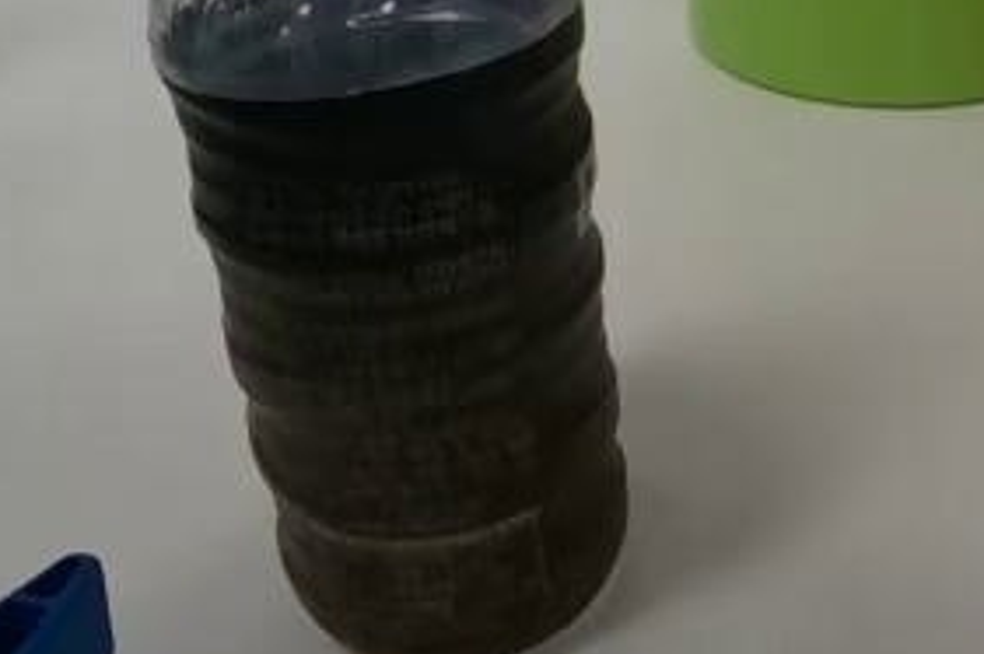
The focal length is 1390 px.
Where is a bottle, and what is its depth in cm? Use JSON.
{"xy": [372, 61], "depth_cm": 19.4}
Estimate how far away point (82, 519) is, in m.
0.300
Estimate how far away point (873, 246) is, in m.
0.373
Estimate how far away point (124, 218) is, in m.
0.419
